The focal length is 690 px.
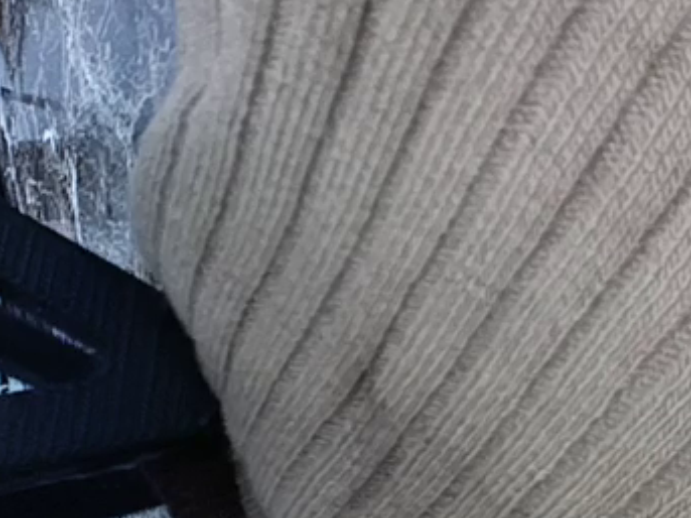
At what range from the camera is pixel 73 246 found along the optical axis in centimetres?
8.6

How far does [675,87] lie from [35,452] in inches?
2.87

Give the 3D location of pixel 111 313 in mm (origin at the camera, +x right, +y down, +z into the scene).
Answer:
(-30, 7, 85)

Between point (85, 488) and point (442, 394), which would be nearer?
point (442, 394)

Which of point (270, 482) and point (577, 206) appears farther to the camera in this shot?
point (270, 482)

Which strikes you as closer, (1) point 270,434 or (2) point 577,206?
(2) point 577,206

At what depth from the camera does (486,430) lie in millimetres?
61

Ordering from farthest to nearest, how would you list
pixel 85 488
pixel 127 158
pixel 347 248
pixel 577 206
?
pixel 127 158
pixel 85 488
pixel 347 248
pixel 577 206

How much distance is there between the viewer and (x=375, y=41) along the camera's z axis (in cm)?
6.5

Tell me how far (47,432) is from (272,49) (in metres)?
0.051

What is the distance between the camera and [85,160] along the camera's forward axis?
0.200 m

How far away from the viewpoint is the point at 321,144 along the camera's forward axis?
0.074 metres

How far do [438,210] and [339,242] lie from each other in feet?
0.047

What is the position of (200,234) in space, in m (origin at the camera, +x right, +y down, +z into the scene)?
(-0.019, -0.003, 0.089)

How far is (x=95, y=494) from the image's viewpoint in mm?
102

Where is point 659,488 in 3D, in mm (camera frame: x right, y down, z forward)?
(24, 17, 47)

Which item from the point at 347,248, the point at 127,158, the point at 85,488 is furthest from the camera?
the point at 127,158

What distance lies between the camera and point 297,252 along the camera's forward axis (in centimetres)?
7.8

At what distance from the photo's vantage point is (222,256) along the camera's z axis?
8.7cm

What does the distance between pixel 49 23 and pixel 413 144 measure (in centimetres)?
23.1

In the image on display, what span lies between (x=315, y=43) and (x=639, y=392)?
0.047 m

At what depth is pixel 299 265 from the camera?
0.256 feet
